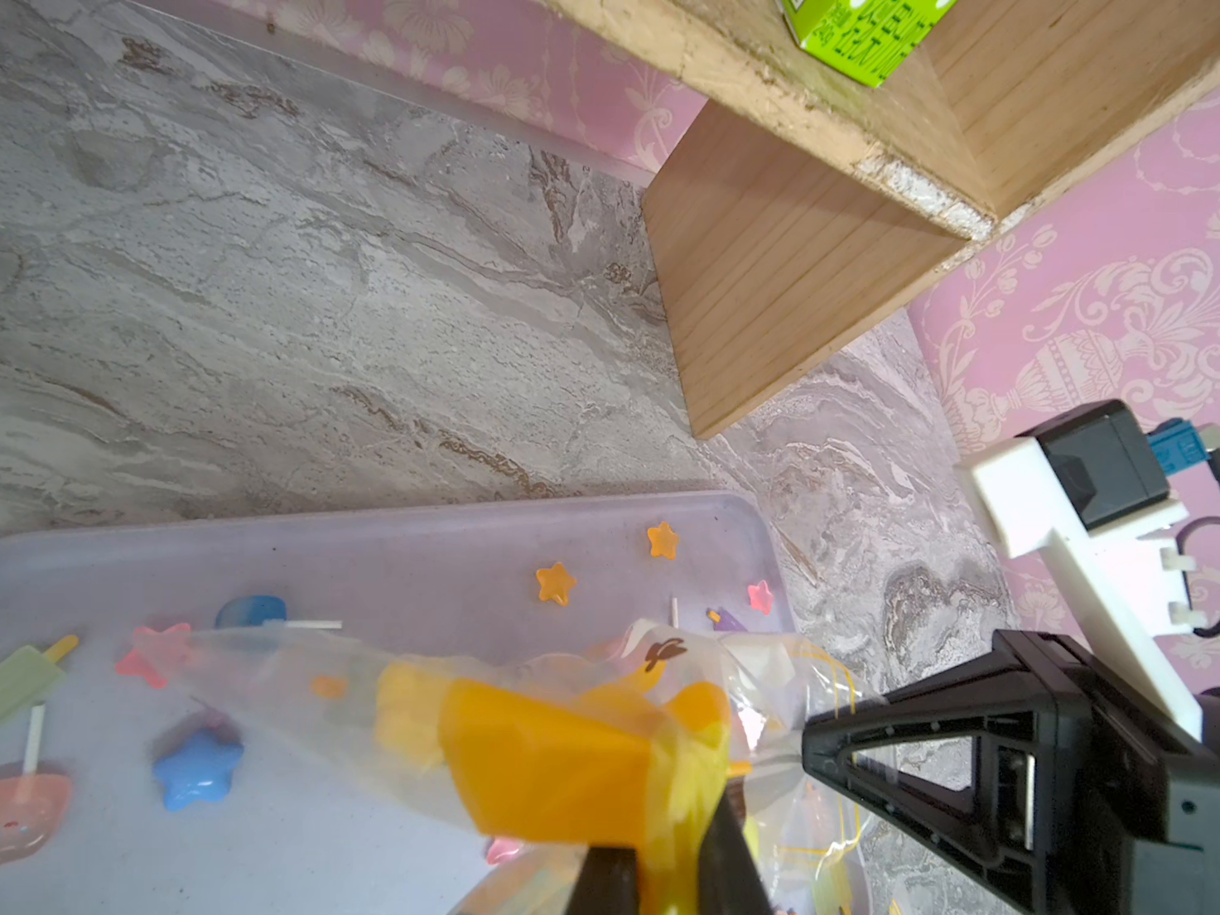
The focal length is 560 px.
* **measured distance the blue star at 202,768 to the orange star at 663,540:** 22.5 cm.
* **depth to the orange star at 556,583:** 29.3 cm.
